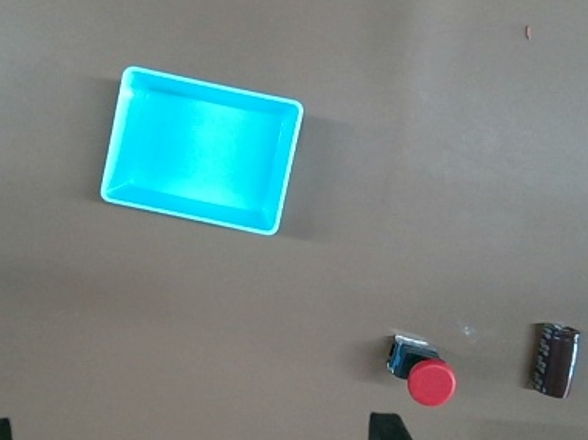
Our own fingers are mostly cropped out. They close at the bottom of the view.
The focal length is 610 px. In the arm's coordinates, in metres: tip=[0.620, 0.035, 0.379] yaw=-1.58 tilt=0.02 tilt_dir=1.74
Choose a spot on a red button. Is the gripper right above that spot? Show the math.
Red button: at (433, 378)
Going straight down, the gripper lands at: (228, 232)
Gap right in the picture ≈ 0.165 m
Gap up in the picture ≈ -0.112 m
Picture right, in the arm's axes = (cos(yaw), sin(yaw)) = (cos(-1.58), sin(-1.58)) = (-0.009, -1.000)
Picture up, in the arm's axes = (-sin(yaw), cos(yaw)) = (1.000, -0.009)
Move = gap right * picture right + gap up * picture up = 0.165 * (-0.009, -1.000) + (-0.112) * (1.000, -0.009) = (-0.113, -0.164) m
New position = tip + move = (0.620, 0.035) + (-0.113, -0.164) = (0.507, -0.129) m
Length of the move = sqrt((-0.113)^2 + (-0.164)^2) = 0.199 m
Lined up (within 0.02 m)? 0.199 >= 0.02, so no
